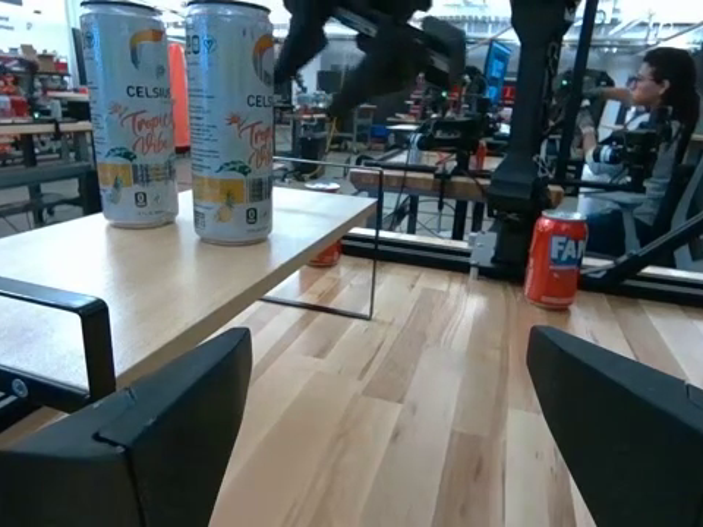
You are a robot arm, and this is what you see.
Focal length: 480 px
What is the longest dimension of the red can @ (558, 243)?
around 126 mm
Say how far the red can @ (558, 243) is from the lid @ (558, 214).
around 44 mm
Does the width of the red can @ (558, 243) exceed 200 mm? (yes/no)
no
